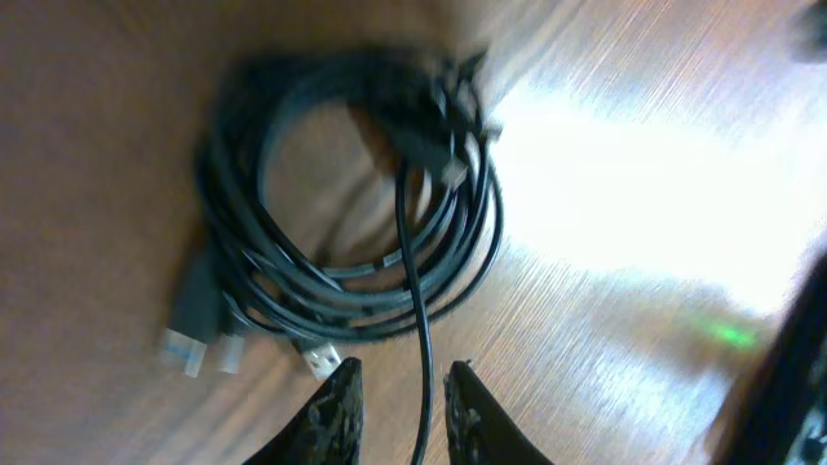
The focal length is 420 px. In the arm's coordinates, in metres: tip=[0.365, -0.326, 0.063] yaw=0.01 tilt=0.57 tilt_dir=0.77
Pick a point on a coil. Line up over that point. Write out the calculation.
Coil: at (349, 304)
Spot straight below the gripper: (338, 312)
Gap right in the picture ≈ 0.005 m
Gap up in the picture ≈ 0.003 m
Picture right, in the arm's axes = (cos(yaw), sin(yaw)) = (cos(0.01), sin(0.01)) = (1.000, 0.010)
Picture up, in the arm's axes = (-sin(yaw), cos(yaw)) = (-0.010, 1.000)
Move = gap right * picture right + gap up * picture up = 0.005 * (1.000, 0.010) + 0.003 * (-0.010, 1.000) = (0.005, 0.003) m
New position = tip + move = (0.365, -0.326) + (0.005, 0.003) = (0.370, -0.323) m
Length of the move = sqrt(0.005^2 + 0.003^2) = 0.006 m
Lined up to begin with (within 0.02 m)? 0.006 < 0.02, so yes
